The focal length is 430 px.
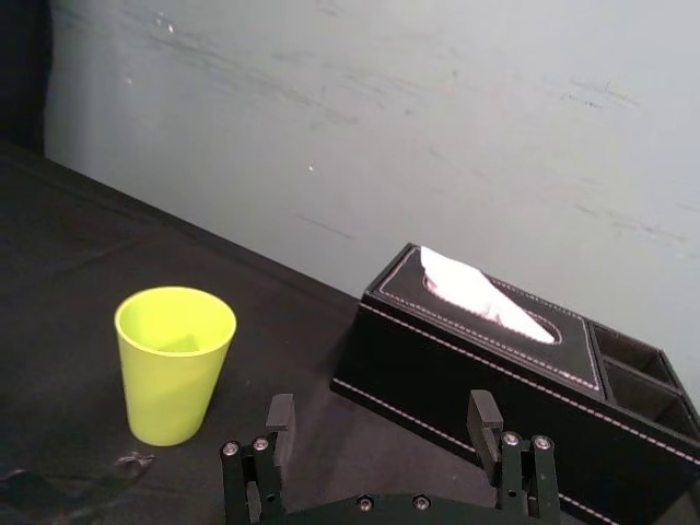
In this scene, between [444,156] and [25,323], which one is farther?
[444,156]

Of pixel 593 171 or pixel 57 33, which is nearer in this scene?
pixel 593 171

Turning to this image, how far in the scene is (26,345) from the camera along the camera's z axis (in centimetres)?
29.8

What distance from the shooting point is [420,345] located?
300 mm

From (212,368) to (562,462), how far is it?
23.9cm

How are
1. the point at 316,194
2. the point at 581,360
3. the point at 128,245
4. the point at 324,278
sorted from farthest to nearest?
1. the point at 324,278
2. the point at 316,194
3. the point at 128,245
4. the point at 581,360

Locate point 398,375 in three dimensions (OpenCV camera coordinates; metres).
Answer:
(0.033, 0.078, 0.317)

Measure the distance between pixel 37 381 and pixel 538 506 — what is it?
0.300 metres

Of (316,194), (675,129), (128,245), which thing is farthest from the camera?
(316,194)

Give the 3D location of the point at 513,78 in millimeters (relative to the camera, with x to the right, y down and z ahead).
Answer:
(213, -256, 573)

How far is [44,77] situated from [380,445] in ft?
2.661

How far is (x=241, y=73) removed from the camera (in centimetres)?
71.5

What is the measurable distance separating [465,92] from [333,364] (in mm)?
437

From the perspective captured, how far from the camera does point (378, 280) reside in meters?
0.324

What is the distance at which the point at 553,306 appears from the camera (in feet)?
1.230

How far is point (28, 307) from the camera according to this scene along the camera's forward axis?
329mm

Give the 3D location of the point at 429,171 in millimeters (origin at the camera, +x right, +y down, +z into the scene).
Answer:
(114, -150, 655)

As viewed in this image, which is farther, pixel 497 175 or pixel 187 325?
pixel 497 175

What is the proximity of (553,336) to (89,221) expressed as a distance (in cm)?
47.0

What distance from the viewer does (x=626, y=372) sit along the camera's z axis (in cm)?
31.8

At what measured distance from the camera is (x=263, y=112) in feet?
2.373

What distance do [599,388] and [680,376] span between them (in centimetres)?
47.6

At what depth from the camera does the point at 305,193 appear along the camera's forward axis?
744mm
